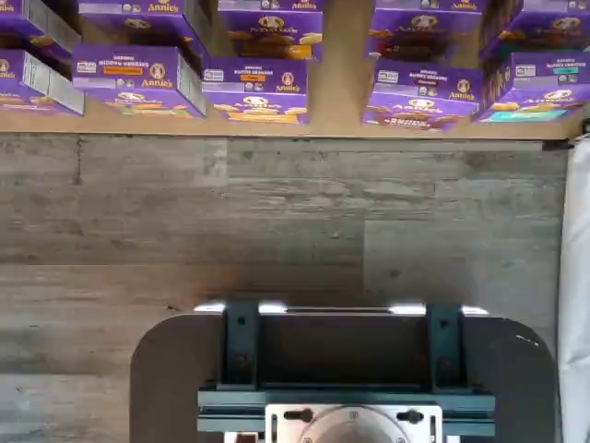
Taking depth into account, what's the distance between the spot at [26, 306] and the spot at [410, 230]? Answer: 27.4 inches
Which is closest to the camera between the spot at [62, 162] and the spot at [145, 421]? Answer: The spot at [145, 421]
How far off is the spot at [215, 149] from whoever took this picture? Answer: 38.9 inches
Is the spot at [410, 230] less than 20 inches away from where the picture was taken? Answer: No
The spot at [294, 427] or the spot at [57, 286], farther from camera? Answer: The spot at [57, 286]
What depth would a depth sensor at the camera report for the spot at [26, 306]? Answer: 39.3 inches
